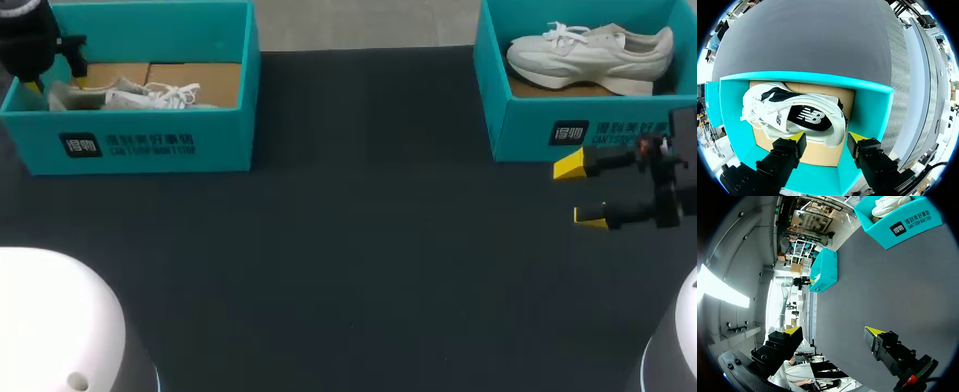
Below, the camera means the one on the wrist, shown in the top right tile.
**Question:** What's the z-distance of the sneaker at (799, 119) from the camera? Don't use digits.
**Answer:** eighteen centimetres

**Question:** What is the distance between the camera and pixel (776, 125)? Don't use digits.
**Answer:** thirteen centimetres

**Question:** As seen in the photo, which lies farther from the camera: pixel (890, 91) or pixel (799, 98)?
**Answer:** pixel (799, 98)

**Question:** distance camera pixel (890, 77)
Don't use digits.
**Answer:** twenty-two centimetres

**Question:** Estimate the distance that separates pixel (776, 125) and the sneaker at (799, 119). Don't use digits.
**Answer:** six centimetres

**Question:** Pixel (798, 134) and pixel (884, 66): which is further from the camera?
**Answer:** pixel (884, 66)

